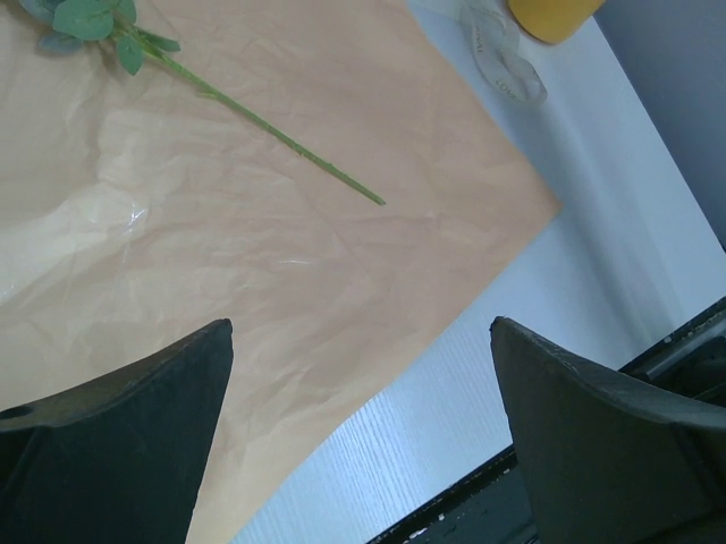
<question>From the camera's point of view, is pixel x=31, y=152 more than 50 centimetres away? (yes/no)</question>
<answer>no</answer>
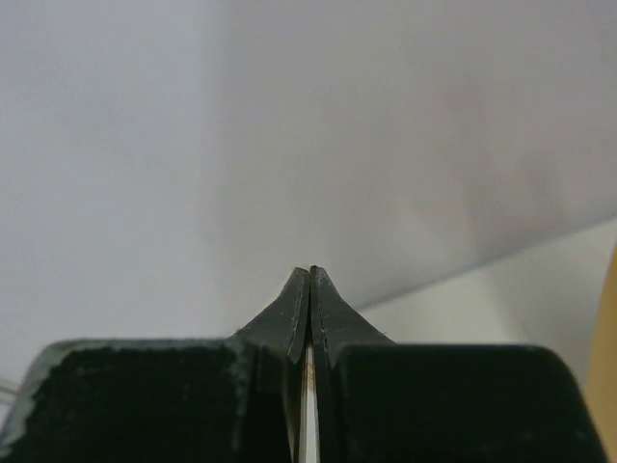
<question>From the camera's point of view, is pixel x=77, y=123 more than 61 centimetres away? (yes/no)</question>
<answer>no</answer>
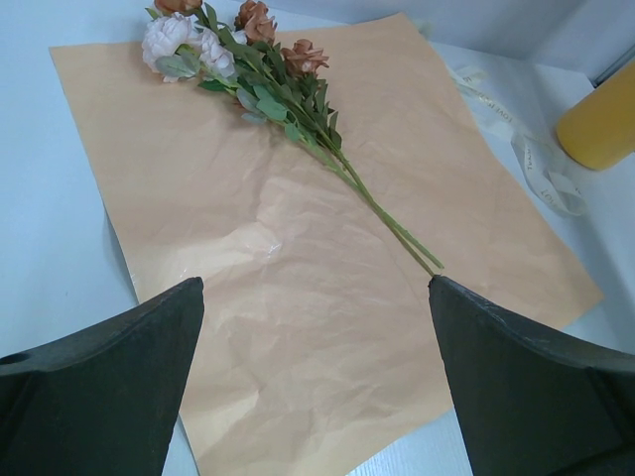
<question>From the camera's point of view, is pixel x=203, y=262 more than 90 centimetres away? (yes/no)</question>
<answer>no</answer>
